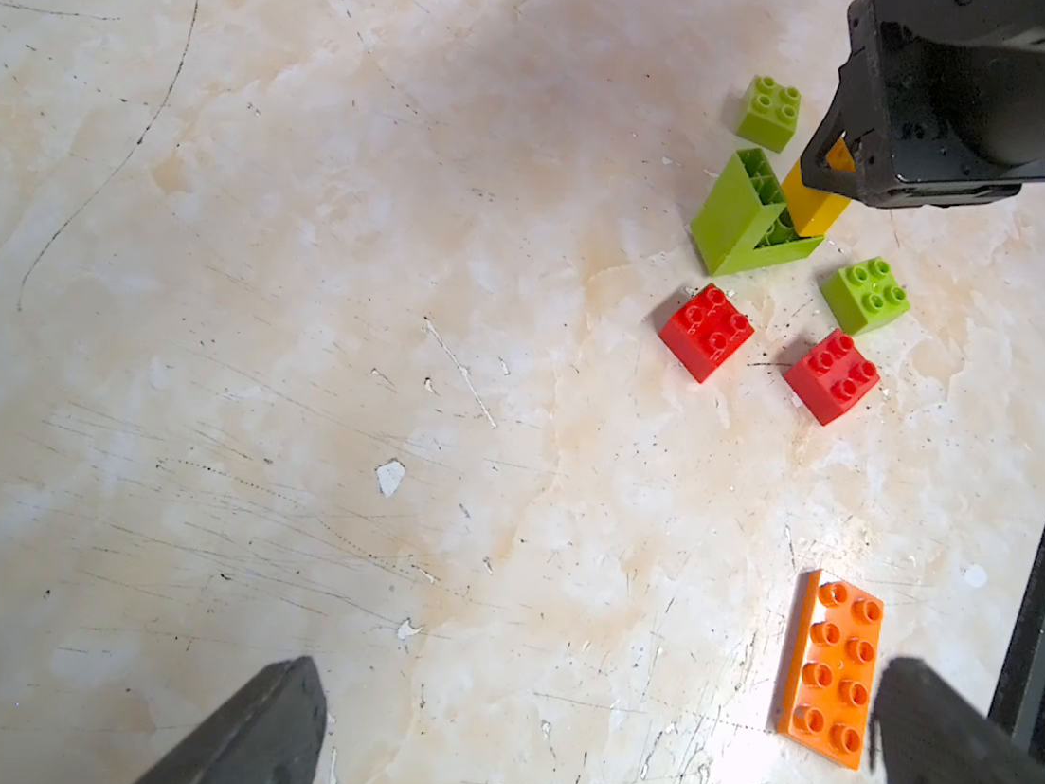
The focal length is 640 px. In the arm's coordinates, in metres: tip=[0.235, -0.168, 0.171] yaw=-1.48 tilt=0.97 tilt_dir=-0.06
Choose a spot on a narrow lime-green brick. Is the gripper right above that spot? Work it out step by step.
Narrow lime-green brick: at (867, 300)
Spot straight below the gripper: (495, 696)
Offset right in the picture ≈ 0.181 m
Offset up in the picture ≈ 0.169 m
Picture right, in the arm's axes = (cos(yaw), sin(yaw)) = (cos(-1.48), sin(-1.48)) = (0.091, -0.996)
Picture up, in the arm's axes = (-sin(yaw), cos(yaw)) = (0.996, 0.091)
Move = offset right × picture right + offset up × picture up = 0.181 × (0.091, -0.996) + 0.169 × (0.996, 0.091) = (0.185, -0.165) m
New position = tip + move = (0.235, -0.168) + (0.185, -0.165) = (0.420, -0.333) m
Distance to move = √(0.185² + (-0.165)²) = 0.248 m
Lined up (within 0.02 m)? 0.248 ≥ 0.02, so no
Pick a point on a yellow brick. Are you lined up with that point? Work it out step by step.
Yellow brick: at (817, 206)
Spot straight below the gripper: (495, 696)
Offset right in the picture ≈ 0.144 m
Offset up in the picture ≈ 0.201 m
Picture right, in the arm's axes = (cos(yaw), sin(yaw)) = (cos(-1.48), sin(-1.48)) = (0.091, -0.996)
Picture up, in the arm's axes = (-sin(yaw), cos(yaw)) = (0.996, 0.091)
Move = offset right × picture right + offset up × picture up = 0.144 × (0.091, -0.996) + 0.201 × (0.996, 0.091) = (0.213, -0.125) m
New position = tip + move = (0.235, -0.168) + (0.213, -0.125) = (0.448, -0.293) m
Distance to move = √(0.213² + (-0.125)²) = 0.247 m
Lined up (within 0.02 m)? 0.247 ≥ 0.02, so no
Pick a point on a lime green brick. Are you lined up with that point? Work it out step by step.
Lime green brick: at (747, 237)
Spot straight below the gripper: (495, 696)
Offset right in the picture ≈ 0.108 m
Offset up in the picture ≈ 0.185 m
Picture right, in the arm's axes = (cos(yaw), sin(yaw)) = (cos(-1.48), sin(-1.48)) = (0.091, -0.996)
Picture up, in the arm's axes = (-sin(yaw), cos(yaw)) = (0.996, 0.091)
Move = offset right × picture right + offset up × picture up = 0.108 × (0.091, -0.996) + 0.185 × (0.996, 0.091) = (0.194, -0.091) m
New position = tip + move = (0.235, -0.168) + (0.194, -0.091) = (0.429, -0.259) m
Distance to move = √(0.194² + (-0.091)²) = 0.214 m
Lined up (within 0.02 m)? 0.214 ≥ 0.02, so no
